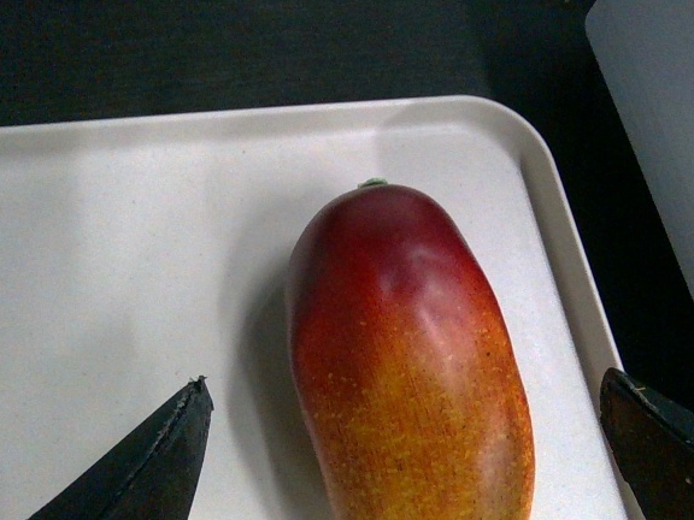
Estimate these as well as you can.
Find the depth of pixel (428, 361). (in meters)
Pixel (428, 361) has a depth from the camera of 0.107 m.
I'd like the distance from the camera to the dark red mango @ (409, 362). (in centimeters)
Seen from the camera, the dark red mango @ (409, 362) lies at a depth of 10.7 cm.
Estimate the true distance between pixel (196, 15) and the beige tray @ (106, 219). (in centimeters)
Straight-line distance, pixel (196, 15) to the beige tray @ (106, 219): 10.0 cm.
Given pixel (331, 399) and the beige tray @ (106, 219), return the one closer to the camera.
Between pixel (331, 399) and the beige tray @ (106, 219), the one more in the foreground is pixel (331, 399).
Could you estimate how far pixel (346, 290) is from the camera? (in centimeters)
From the lens, pixel (346, 290) is about 11.6 cm away.
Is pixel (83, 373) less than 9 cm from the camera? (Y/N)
N
